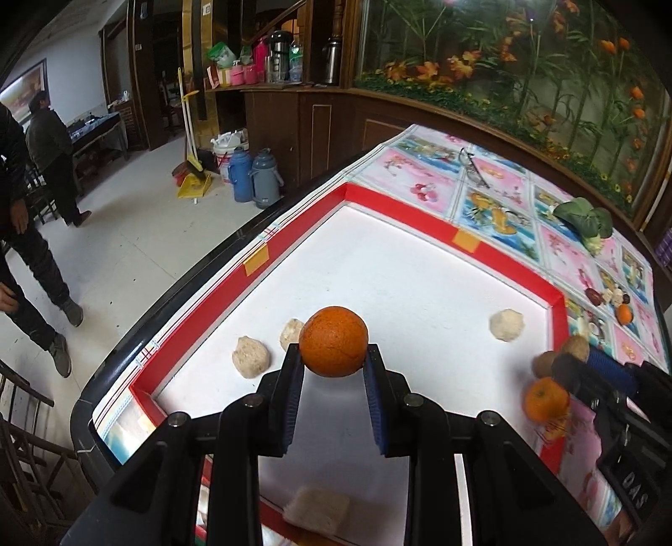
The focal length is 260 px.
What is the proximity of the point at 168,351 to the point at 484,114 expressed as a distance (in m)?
1.334

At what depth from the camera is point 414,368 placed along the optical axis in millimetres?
151

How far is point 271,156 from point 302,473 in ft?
4.707

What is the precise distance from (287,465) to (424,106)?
49.42 inches

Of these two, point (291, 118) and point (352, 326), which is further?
point (291, 118)

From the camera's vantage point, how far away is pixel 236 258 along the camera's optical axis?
196 mm

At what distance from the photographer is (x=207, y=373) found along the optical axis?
0.137 meters

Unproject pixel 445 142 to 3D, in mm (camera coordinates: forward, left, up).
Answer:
(439, -230, 291)

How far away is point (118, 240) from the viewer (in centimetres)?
125.3

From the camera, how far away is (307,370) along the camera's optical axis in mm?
145

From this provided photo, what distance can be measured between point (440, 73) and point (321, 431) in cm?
130.5

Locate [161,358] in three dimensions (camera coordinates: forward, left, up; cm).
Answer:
(12.0, 9.8, -4.3)

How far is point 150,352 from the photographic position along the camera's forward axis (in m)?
0.138

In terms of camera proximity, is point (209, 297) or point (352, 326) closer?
point (352, 326)

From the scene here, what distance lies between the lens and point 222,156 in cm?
141.7

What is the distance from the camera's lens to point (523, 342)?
16.7 cm

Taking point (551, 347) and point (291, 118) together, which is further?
point (291, 118)

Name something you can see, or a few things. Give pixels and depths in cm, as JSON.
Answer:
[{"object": "red-rimmed white tray", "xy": [403, 210], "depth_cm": 22.9}]
